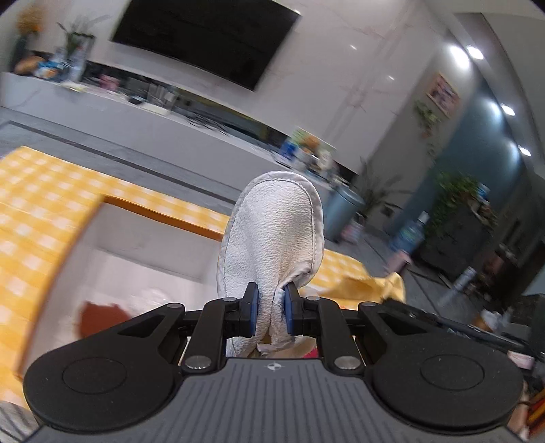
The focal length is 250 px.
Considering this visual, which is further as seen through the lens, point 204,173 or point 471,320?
point 471,320

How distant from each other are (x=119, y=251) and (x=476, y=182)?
11.003 ft

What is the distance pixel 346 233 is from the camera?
80.60 inches

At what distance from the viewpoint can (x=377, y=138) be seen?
6.675 ft

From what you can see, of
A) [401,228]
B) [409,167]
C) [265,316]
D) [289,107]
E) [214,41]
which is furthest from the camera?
[401,228]

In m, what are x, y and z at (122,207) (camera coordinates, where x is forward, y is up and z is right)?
(0.335, 0.031, -0.227)

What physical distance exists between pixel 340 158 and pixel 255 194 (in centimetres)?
211.3

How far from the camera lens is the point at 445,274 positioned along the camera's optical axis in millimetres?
2980

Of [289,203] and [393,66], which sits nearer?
[289,203]

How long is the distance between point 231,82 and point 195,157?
0.611 metres

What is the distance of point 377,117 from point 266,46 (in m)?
1.099

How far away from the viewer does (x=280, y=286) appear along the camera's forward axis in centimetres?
13.4

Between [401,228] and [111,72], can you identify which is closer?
[111,72]

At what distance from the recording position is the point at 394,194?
241.4 centimetres

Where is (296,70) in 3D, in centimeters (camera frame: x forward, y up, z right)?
(162.6, 116.2, 16.1)

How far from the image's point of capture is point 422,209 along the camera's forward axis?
257.9cm

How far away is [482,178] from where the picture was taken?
97.65 inches

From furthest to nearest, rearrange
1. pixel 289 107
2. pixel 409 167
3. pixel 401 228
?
1. pixel 401 228
2. pixel 409 167
3. pixel 289 107

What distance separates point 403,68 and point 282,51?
106.2 cm

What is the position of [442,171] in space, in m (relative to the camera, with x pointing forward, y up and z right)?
(2.307, 0.611, 1.842)

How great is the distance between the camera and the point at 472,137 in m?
2.117

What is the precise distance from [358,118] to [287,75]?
69.8 centimetres

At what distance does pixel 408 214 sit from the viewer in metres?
2.592
